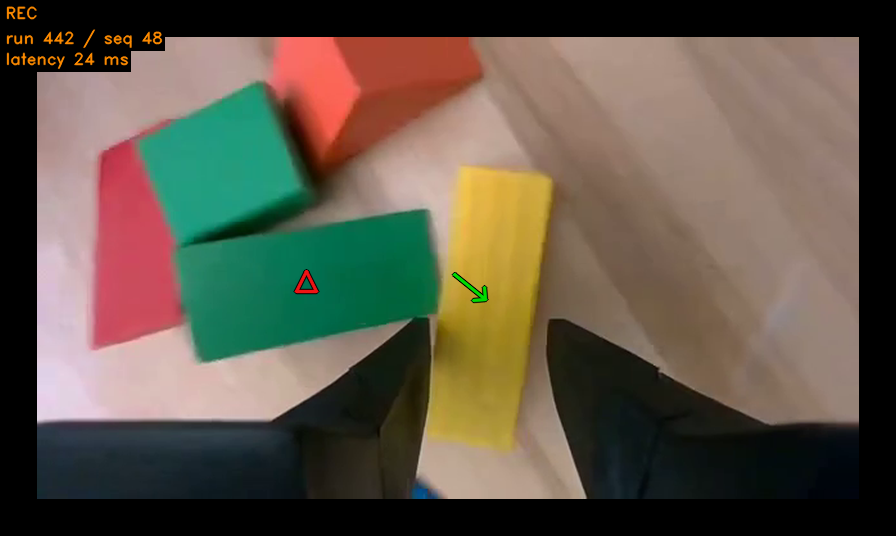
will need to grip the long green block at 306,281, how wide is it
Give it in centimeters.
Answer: 2.9
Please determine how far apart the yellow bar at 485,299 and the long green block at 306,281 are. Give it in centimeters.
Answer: 4.7
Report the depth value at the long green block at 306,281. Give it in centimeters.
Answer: 10.8
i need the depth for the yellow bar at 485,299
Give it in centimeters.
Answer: 11.0
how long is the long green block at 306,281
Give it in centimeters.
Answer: 6.4
